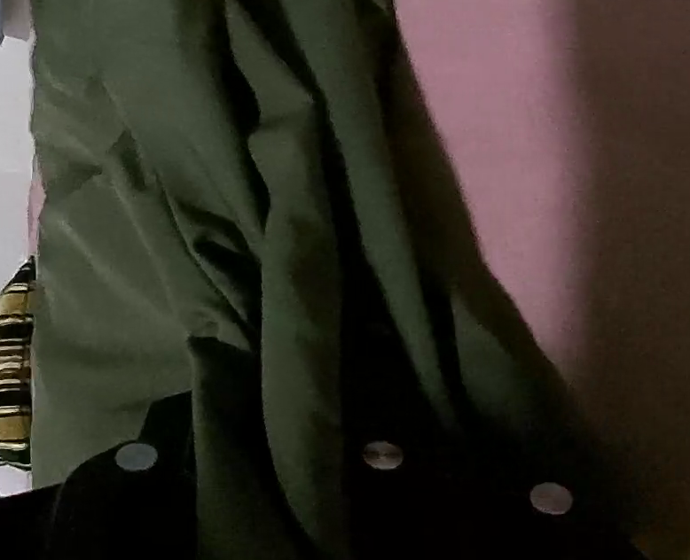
**Question:** If I'm looking through this camera, how far away is the spot at [3, 322] (meters)?
**Answer:** 0.873

**Question:** If I'm looking through this camera, how far away is the spot at [617, 272] (meters)?
**Answer:** 0.100

**Question:** If I'm looking through this camera, how far away is the spot at [649, 81] (meters)?
**Answer:** 0.090

**Question:** If I'm looking through this camera, how far away is the spot at [560, 34] (meters)?
**Answer:** 0.104

**Question:** If I'm looking through this camera, how far away is the spot at [451, 128] (meters)?
**Answer:** 0.133

**Question:** If I'm looking through this camera, how far away is the spot at [521, 334] (meters)?
**Answer:** 0.119

**Question:** How far back from the lens is the spot at [422, 175] (meters)?
**Answer:** 0.141

